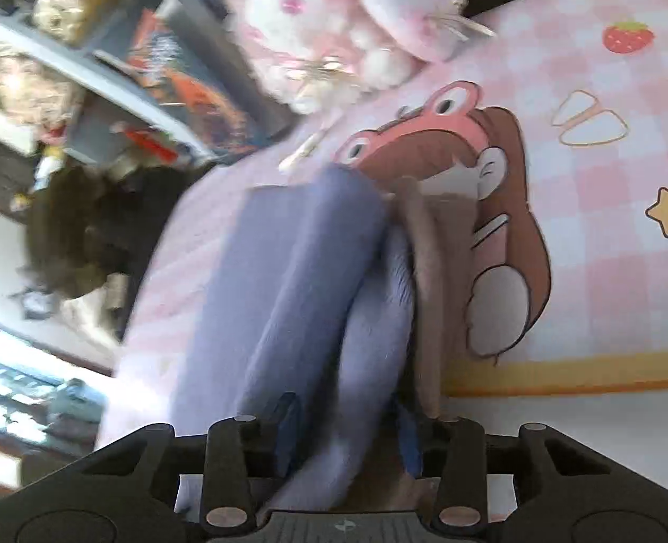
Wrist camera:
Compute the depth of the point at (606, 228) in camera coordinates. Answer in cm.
14.3
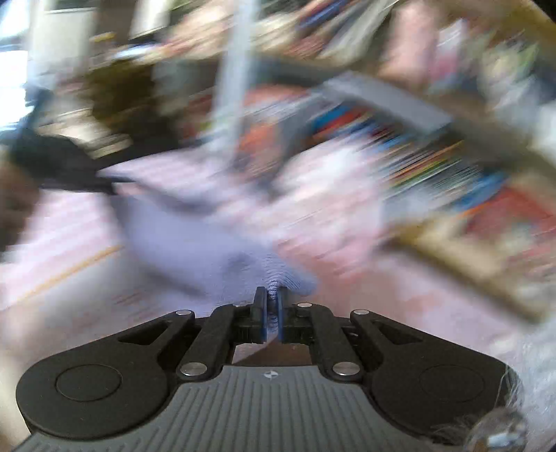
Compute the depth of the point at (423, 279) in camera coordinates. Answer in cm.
41.9
